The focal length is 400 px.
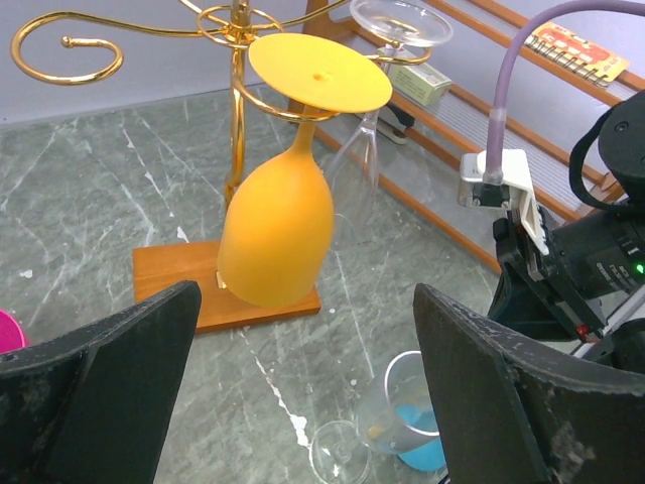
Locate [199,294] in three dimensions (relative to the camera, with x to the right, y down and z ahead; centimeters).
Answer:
(-4.5, 1.9, 14.5)

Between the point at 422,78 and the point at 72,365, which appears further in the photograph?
the point at 422,78

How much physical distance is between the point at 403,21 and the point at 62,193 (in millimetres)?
492

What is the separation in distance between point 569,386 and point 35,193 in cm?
62.7

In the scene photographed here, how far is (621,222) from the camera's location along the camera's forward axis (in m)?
0.250

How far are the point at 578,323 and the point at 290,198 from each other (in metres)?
0.226

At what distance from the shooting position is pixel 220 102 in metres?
0.730

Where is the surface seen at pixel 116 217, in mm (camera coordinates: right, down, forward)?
(-275, -37, 525)

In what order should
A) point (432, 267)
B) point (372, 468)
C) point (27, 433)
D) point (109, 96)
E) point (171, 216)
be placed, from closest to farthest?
point (27, 433), point (372, 468), point (171, 216), point (432, 267), point (109, 96)

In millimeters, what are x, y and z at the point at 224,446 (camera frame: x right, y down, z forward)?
(-97, 201, 390)

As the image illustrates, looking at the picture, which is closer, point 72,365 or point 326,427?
point 72,365

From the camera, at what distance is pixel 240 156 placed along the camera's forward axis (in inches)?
11.96

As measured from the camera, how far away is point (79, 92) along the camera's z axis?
626 mm

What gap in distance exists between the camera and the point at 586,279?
26.5 cm

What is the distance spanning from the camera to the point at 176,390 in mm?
126

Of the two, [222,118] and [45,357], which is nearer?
[45,357]

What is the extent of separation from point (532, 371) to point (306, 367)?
408mm

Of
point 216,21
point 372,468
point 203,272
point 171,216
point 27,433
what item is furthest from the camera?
point 171,216

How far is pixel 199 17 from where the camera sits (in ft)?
0.833

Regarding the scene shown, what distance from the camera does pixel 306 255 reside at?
0.890ft

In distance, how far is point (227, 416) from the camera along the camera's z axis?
0.406 metres

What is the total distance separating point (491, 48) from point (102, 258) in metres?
0.779

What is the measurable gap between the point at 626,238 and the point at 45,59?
0.722m
